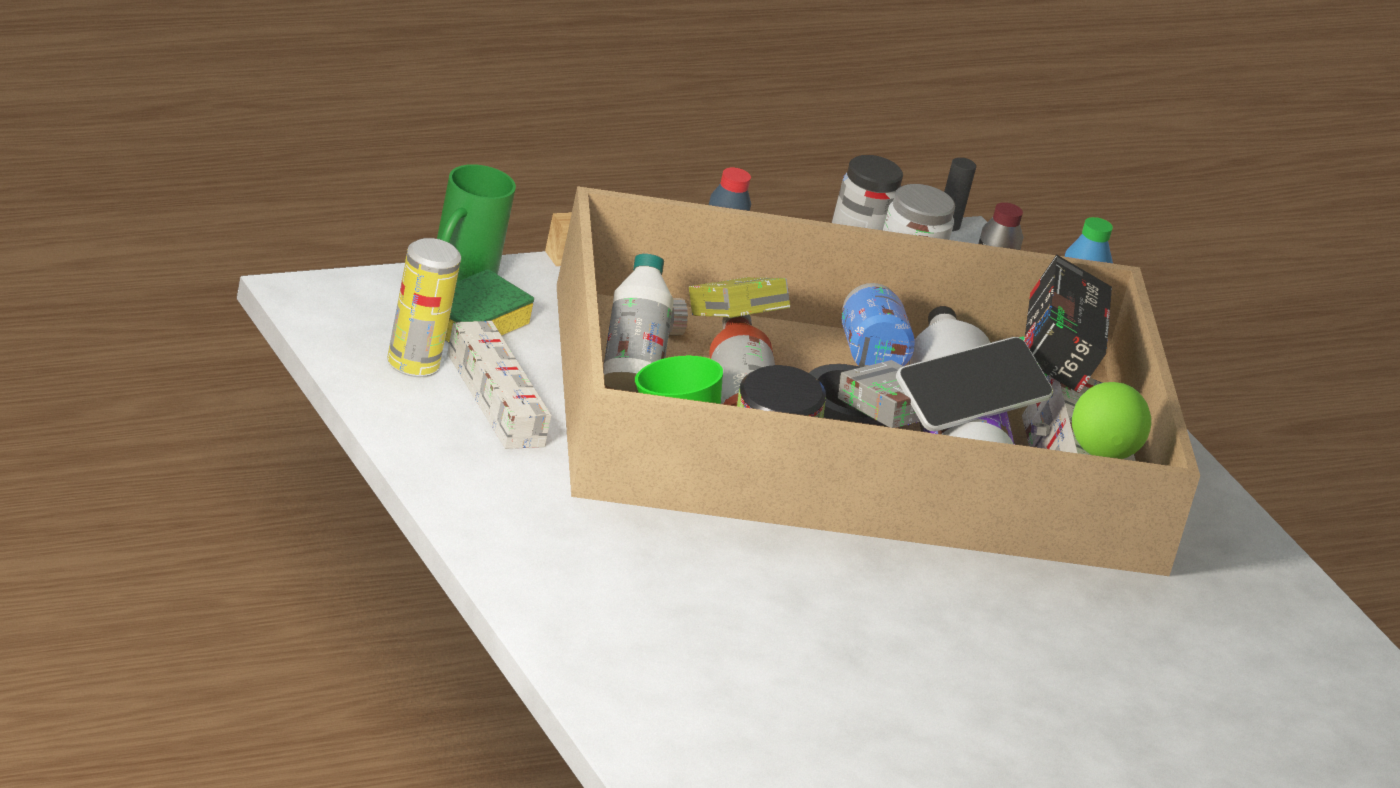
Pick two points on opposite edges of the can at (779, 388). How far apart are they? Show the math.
Actual size: about 8.4 cm
Endpoints: (740, 383), (825, 394)
Size in the image = sqrt((825 - 740)^2 + (394 - 383)^2) = 86 px
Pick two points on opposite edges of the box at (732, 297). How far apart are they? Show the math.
Actual size: about 10.3 cm
Endpoints: (691, 304), (787, 289)
Size in the image = sqrt((787 - 691)^2 + (304 - 289)^2) = 97 px
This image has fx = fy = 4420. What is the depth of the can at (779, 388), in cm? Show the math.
Distance from the camera = focal length * actual size / size in the image = 4420 * 8.4 / 86 = 431.7 cm
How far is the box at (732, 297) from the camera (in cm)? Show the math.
Distance from the camera = focal length * actual size / size in the image = 4420 * 10.3 / 97 = 469.3 cm
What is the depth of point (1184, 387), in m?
6.082
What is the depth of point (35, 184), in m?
5.926
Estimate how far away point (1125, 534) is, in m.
4.327
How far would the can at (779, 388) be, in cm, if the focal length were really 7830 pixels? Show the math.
Distance from the camera = focal length * actual size / size in the image = 7830 * 8.4 / 86 = 764.8 cm
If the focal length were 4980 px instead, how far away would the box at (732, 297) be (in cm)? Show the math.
Distance from the camera = focal length * actual size / size in the image = 4980 * 10.3 / 97 = 528.8 cm
